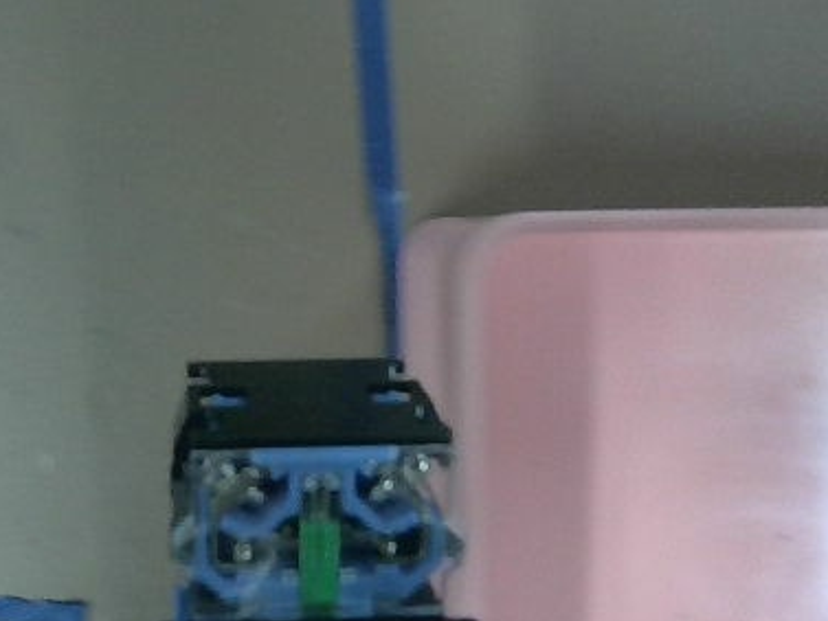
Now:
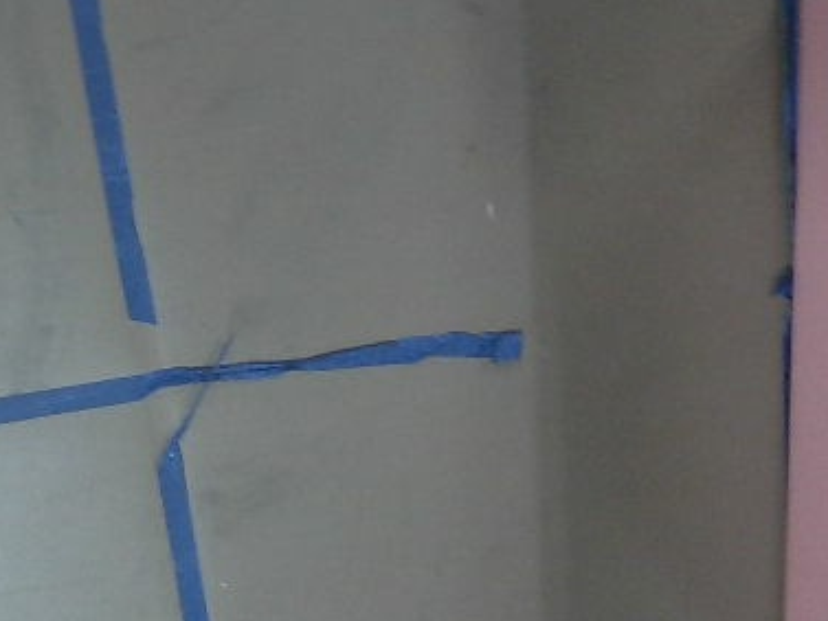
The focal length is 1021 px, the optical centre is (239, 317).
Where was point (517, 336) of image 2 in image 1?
[81, 607]
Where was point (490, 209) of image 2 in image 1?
[47, 461]
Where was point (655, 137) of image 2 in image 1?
hidden
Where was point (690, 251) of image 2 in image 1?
hidden
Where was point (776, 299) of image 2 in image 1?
hidden
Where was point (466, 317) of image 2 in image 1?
[19, 579]
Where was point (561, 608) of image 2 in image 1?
out of view
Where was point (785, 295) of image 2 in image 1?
hidden
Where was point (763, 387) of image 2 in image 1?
out of view
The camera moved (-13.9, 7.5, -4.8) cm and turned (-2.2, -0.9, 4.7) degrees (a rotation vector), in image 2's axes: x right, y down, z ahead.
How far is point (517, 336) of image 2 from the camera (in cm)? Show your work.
In image 1: (81, 607)
Lens distortion: small
Without the rotation = (81, 607) rotated by (2.2, 0.9, -4.7) degrees = (121, 576)
Parallax in x = 121 - 517 = -396 px
Pixels from centre = 121 - 239 = -118 px
Depth = (focal length * move right - pixels from centre * move ahead) / parallax = (1021 * (-13.9) - (-118) * (-4.8)) / (-396) = (-14191.9 - 566.4) / (-396) = -14758.3 / (-396) = 37.3 cm
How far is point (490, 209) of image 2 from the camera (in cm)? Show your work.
In image 1: (47, 461)
Lens distortion: small
Without the rotation = (47, 461) rotated by (2.2, 0.9, -4.7) degrees = (75, 435)
Parallax in x = 75 - 490 = -415 px
Pixels from centre = 75 - 239 = -164 px
Depth = (focal length * move right - pixels from centre * move ahead) / parallax = (1021 * (-13.9) - (-164) * (-4.8)) / (-415) = (-14191.9 - 787.2) / (-415) = -14979.1 / (-415) = 36.1 cm
